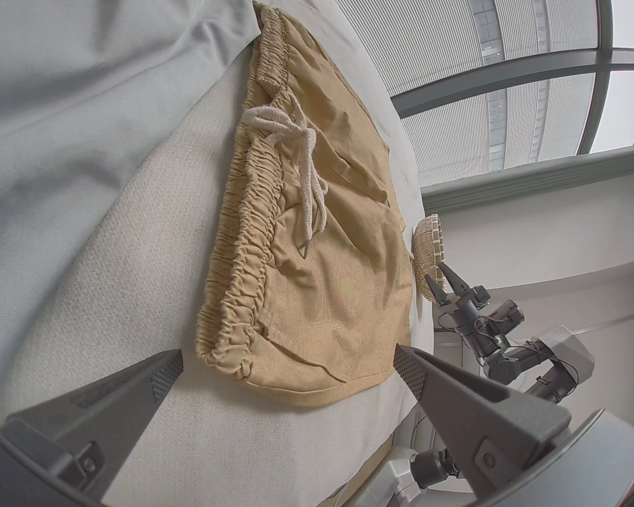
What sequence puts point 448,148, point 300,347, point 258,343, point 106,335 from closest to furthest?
1. point 106,335
2. point 258,343
3. point 300,347
4. point 448,148

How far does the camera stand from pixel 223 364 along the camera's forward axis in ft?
0.288

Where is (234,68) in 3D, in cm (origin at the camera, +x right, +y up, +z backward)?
(-6.1, 14.8, -13.9)

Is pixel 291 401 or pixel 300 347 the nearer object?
pixel 291 401

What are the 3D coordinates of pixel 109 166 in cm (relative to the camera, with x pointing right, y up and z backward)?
(-7.1, 3.0, -5.5)

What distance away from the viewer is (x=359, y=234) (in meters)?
0.260

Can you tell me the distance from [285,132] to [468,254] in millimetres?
2168

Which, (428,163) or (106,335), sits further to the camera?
(428,163)

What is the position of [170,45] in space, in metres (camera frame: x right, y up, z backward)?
(-0.076, 0.115, -0.077)

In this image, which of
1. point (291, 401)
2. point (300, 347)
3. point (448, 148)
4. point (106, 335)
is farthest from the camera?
point (448, 148)

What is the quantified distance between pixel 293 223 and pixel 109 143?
0.380 ft

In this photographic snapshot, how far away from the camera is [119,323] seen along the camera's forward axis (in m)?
0.069

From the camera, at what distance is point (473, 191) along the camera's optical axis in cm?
167.2

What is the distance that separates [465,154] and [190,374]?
200.5cm

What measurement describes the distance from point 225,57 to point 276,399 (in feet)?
0.774

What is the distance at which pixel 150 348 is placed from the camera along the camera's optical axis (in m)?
0.079

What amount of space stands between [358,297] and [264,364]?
187mm

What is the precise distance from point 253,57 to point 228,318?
197mm

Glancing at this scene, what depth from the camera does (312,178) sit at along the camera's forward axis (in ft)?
0.530

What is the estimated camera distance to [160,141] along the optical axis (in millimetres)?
81

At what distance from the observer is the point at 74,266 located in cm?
5.6

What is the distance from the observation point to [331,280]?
22.5 centimetres

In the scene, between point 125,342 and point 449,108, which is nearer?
point 125,342
